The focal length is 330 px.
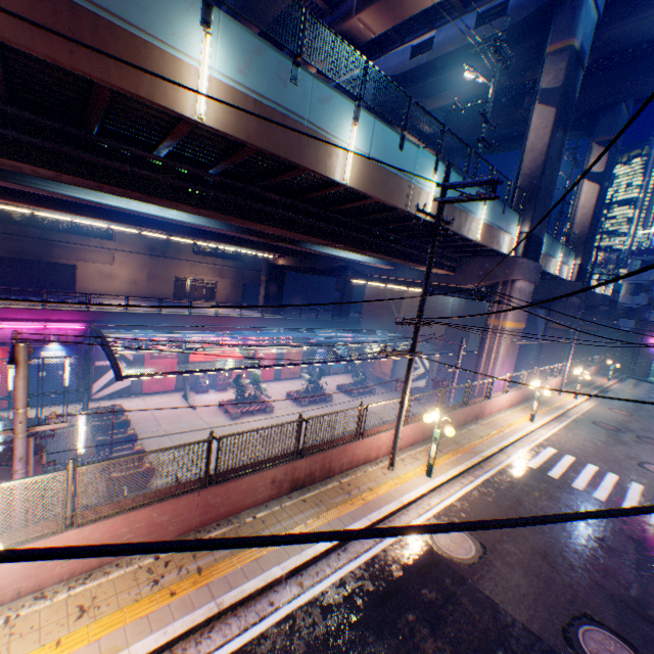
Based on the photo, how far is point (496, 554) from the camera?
27.6ft

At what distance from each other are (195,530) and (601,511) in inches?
320

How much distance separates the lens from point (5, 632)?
199 inches

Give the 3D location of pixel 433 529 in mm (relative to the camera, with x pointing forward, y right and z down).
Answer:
(1404, 459, 871)

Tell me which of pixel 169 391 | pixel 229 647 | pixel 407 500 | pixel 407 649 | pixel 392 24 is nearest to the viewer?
pixel 229 647

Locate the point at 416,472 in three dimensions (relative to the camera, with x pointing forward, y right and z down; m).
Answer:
(11.27, 3.08, 5.02)

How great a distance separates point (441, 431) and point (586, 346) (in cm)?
3738

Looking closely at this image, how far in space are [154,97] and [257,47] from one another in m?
3.11

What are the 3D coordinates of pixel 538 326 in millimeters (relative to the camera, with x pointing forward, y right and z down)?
(72375, 46704, -113)

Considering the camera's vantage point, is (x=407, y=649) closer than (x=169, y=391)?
Yes

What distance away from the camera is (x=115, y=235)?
1644 inches

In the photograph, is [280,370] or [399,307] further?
[399,307]

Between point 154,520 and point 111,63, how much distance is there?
9.39 meters

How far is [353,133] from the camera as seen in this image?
10898 mm

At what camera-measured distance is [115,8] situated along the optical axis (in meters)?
6.49

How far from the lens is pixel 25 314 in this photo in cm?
2209

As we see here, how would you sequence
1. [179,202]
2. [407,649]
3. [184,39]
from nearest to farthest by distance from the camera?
[407,649], [184,39], [179,202]

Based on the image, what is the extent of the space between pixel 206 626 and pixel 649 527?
13.4m

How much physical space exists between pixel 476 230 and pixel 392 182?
7482 millimetres

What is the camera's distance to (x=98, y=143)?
9.19m

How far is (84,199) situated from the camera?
45.3 feet

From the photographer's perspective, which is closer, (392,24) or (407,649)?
(407,649)

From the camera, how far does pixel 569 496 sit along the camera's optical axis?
11648 mm
